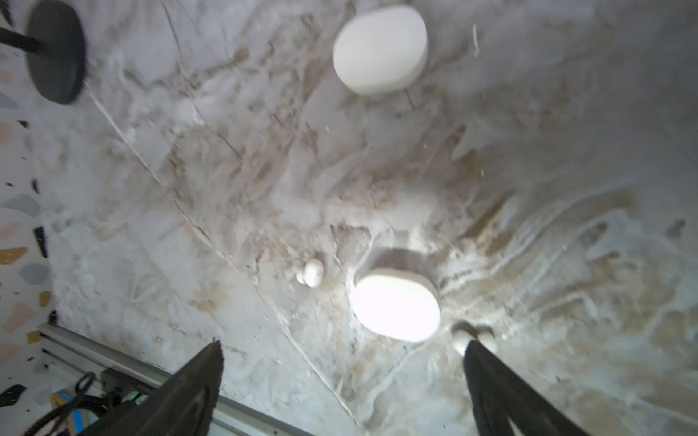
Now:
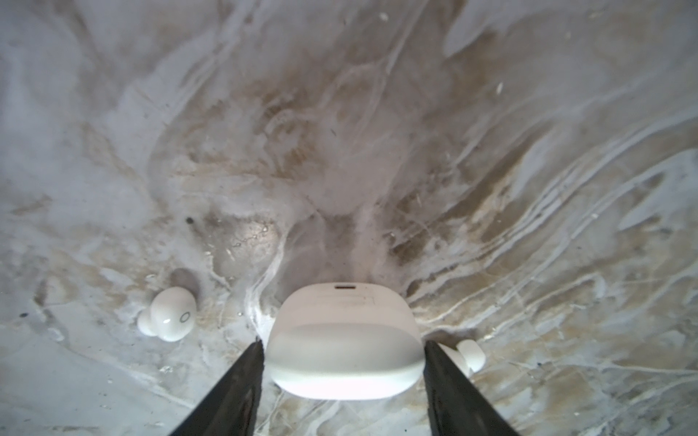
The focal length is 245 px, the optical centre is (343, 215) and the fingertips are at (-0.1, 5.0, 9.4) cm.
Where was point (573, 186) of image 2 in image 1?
[541, 226]
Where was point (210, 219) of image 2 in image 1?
[340, 226]
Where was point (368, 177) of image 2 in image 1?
[417, 212]
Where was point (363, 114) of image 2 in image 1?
[415, 182]
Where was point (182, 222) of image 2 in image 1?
[328, 227]
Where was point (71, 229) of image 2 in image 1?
[283, 225]
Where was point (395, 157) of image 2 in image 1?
[431, 202]
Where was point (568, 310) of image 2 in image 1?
[568, 324]
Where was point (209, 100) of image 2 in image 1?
[352, 175]
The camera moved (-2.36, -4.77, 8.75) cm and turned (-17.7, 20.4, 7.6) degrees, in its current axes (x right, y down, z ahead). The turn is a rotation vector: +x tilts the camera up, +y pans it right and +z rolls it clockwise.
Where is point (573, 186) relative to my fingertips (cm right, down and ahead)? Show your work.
In image 1: (541, 226)
Lens distortion: small
With the camera's turn undone = (541, 226) rotated by (17.7, -20.4, -7.6) degrees = (425, 136)
Disparity in x = 425 - 573 = -148 px
Pixels from centre = 425 - 343 = 82 px
Depth = (focal length · move right - pixels from centre · move ahead) / disparity = (245 · (-2.36) - 82 · 8.75) / (-148) = (-578.2 - 717.5) / (-148) = -1295.7 / (-148) = 8.8 cm
Right of the camera = (x - centre x) · depth / focal length = (573 - 343) · 8.8 / 245 = 8.3 cm
Down from the camera = (y - centre y) · depth / focal length = (186 - 215) · 8.8 / 245 = -1.0 cm
Offset = (right, down, depth) - fingertips = (8.3, -1.0, 8.8) - (-0.1, 5.0, 9.4) = (8.4, -6.0, -0.6) cm
Between the fingers? no
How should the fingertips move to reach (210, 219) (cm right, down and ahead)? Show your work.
In image 1: (340, 226)
Lens distortion: small
With the camera's turn undone = (340, 226) rotated by (17.7, -20.4, -7.6) degrees = (242, 153)
Disparity in y = 153 - 219 = -66 px
Pixels from centre = 153 - 215 = -62 px
Depth = (focal length · move down - pixels from centre · move ahead) / disparity = (245 · (-4.77) - (-62) · 8.75) / (-66) = (-1168.65 - (-542.5)) / (-66) = -626.15 / (-66) = 9.5 cm
Right of the camera = (x - centre x) · depth / focal length = (210 - 343) · 9.5 / 245 = -5.2 cm
Down from the camera = (y - centre y) · depth / focal length = (219 - 215) · 9.5 / 245 = 0.2 cm
Offset = (right, down, depth) - fingertips = (-5.2, 0.2, 9.5) - (-0.1, 5.0, 9.4) = (-5.1, -4.8, 0.1) cm
Between the fingers? no
